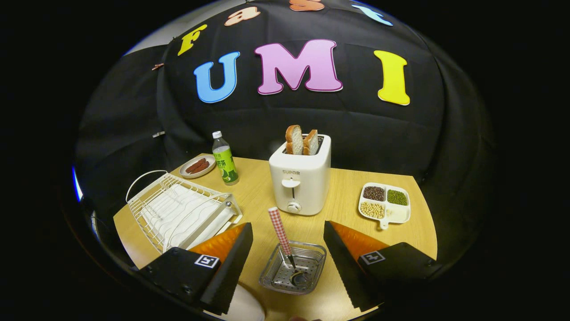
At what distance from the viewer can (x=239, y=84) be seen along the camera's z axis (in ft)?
1.78

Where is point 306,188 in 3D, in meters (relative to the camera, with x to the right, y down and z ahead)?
(0.036, 0.052, 0.299)

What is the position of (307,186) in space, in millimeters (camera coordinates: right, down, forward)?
(37, 46, 296)

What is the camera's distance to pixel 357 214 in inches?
12.93

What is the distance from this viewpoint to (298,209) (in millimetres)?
330

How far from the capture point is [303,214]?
0.34 metres

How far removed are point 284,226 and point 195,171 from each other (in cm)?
51.3

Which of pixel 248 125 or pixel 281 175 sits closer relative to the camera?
pixel 281 175

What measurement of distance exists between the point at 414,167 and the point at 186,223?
0.98m

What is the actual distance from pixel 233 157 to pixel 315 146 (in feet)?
1.74

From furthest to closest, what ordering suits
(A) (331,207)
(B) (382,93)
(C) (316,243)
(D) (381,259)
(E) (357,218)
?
1. (B) (382,93)
2. (A) (331,207)
3. (E) (357,218)
4. (C) (316,243)
5. (D) (381,259)

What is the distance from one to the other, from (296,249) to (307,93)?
0.59m

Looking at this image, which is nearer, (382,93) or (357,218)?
(357,218)

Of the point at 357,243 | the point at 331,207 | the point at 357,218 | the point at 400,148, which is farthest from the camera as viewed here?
the point at 400,148

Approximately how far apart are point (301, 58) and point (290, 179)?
542 millimetres

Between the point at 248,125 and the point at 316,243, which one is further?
the point at 248,125

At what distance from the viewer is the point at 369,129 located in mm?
524

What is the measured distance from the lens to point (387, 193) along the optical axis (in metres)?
0.36

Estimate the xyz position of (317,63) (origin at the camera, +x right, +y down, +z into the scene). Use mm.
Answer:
(111, -461, 427)

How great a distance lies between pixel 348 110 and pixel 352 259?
1.902 feet

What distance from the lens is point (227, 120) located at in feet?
2.21

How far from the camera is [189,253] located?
0.06 meters

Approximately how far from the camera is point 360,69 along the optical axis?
0.40 m
